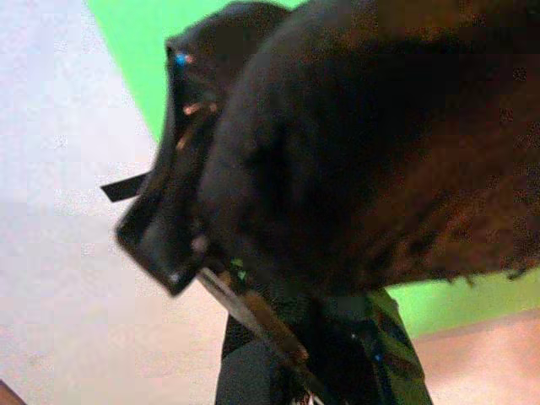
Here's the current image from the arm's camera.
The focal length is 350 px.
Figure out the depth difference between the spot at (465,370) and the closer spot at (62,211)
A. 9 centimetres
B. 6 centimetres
A. 9 centimetres
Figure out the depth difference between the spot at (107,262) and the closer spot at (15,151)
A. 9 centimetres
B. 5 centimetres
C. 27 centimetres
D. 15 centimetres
B. 5 centimetres
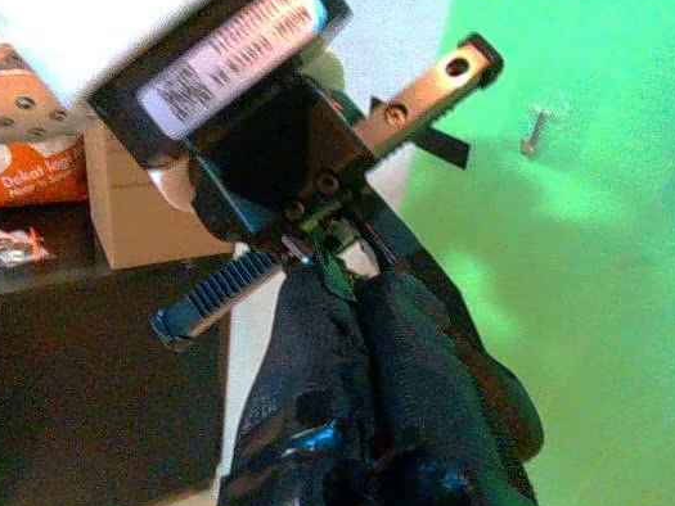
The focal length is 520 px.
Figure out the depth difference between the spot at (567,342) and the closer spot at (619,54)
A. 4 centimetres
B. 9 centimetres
A. 4 centimetres
